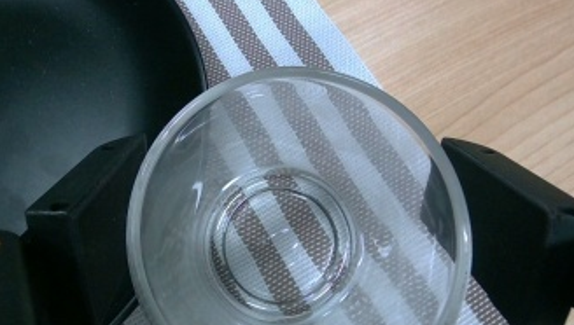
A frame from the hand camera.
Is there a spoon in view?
No, no spoon is visible.

Looking at this photo, would you say the point at column 506, row 42 is nearer to the camera than the point at column 44, row 138? Write 1 for yes and 0 for no.
0

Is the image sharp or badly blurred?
Fairly sharp, slightly soft.

does the camera sit more than 260 mm from the striped placemat seen at column 252, row 16
Write 1 for yes and 0 for no.
0

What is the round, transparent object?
A clear glass.

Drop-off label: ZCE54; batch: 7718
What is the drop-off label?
ZCE54

